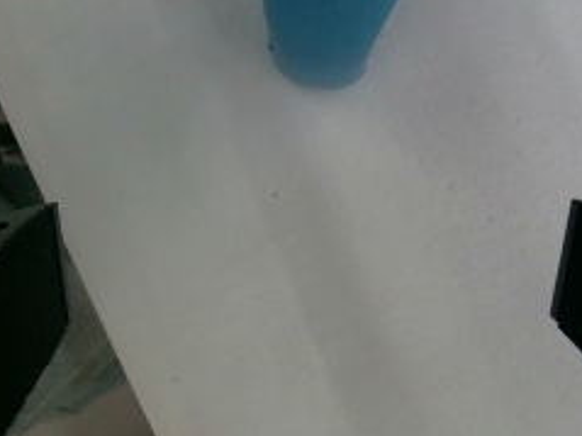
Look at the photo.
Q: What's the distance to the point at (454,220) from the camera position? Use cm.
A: 23.6 centimetres
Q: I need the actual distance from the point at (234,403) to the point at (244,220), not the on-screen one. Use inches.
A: 3.2 inches
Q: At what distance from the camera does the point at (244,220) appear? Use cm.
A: 23.9 centimetres
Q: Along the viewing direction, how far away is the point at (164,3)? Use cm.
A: 23.6 centimetres
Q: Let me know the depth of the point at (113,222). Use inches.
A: 9.5 inches
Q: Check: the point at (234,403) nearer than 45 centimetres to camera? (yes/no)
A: yes
